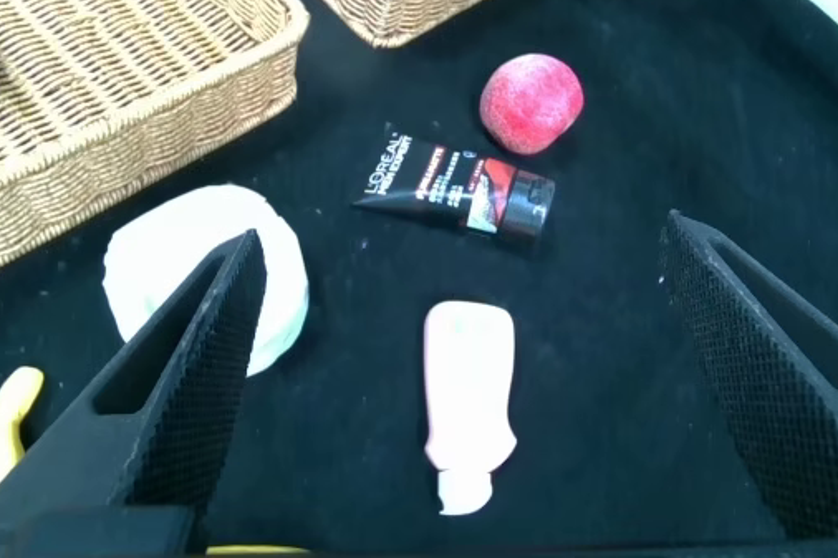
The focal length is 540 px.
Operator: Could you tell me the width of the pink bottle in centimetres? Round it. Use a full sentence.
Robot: A gripper closing on the pink bottle needs an opening of about 5 cm.
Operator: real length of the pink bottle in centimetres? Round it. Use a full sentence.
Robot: The true length of the pink bottle, not its pixel size, is 11 cm.
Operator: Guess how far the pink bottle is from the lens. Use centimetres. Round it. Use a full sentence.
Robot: The pink bottle is at a depth of 30 cm.
